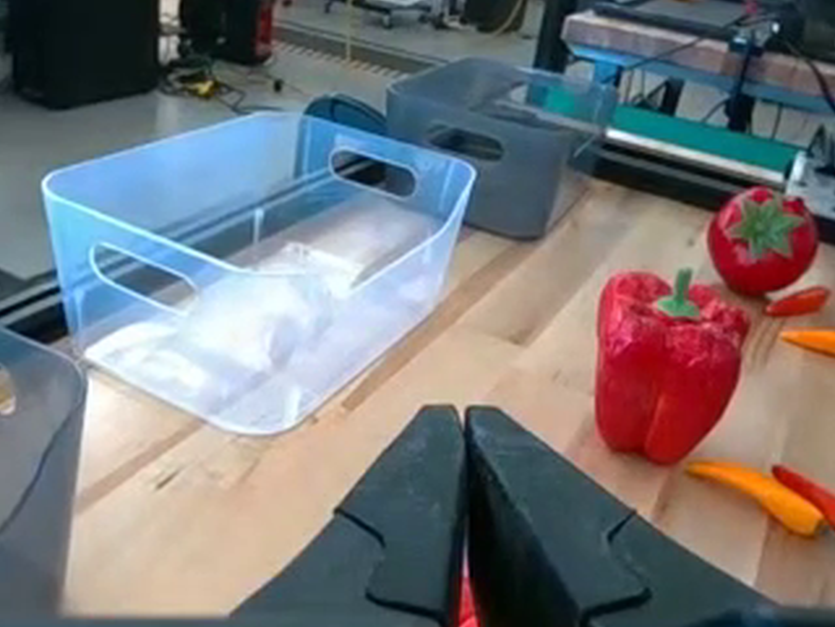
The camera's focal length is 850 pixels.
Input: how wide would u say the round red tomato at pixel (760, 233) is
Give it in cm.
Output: around 6.2 cm
